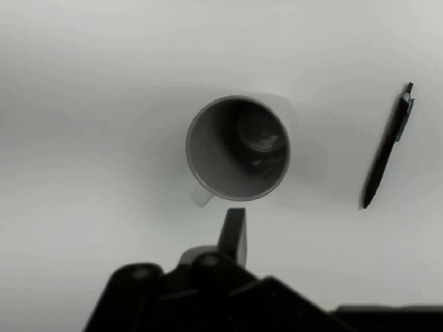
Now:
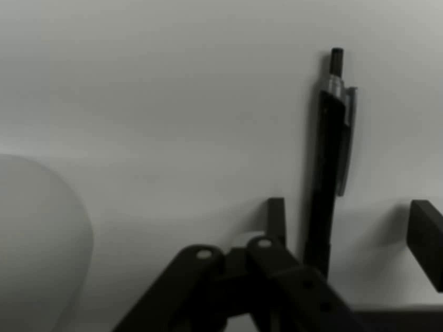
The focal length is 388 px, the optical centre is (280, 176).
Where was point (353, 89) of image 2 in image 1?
[413, 99]
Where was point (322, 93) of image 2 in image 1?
[401, 99]
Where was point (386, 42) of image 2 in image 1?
[431, 84]
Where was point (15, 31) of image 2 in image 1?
[296, 53]
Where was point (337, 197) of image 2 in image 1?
[395, 143]
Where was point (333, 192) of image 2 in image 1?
[394, 139]
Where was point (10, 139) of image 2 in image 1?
[280, 90]
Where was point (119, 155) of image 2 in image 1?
[315, 105]
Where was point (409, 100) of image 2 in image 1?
[435, 109]
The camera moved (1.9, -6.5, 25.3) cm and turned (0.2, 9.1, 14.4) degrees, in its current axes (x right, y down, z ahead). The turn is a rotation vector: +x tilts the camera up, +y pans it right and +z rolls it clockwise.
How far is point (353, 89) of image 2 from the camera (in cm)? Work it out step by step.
In image 1: (413, 99)
Lens distortion: small
Without the rotation = (413, 99) rotated by (-0.2, -9.1, -14.4) degrees = (326, 81)
Parallax in x = 326 − 353 = -27 px
Pixels from centre = 326 − 280 = 46 px
Depth = (focal length × move right − pixels from centre × move ahead) ÷ parallax = (388 × 1.9 − 46 × 25.3) ÷ (-27) = (737.2 − 1163.8) ÷ (-27) = -426.6 ÷ (-27) = 15.8 cm
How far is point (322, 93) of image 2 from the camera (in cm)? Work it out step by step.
In image 1: (401, 99)
Lens distortion: small
Without the rotation = (401, 99) rotated by (-0.2, -9.1, -14.4) degrees = (315, 84)
Parallax in y = 84 − 93 = -9 px, too small to triangulate
Estimated depth ≈ 15.6 cm
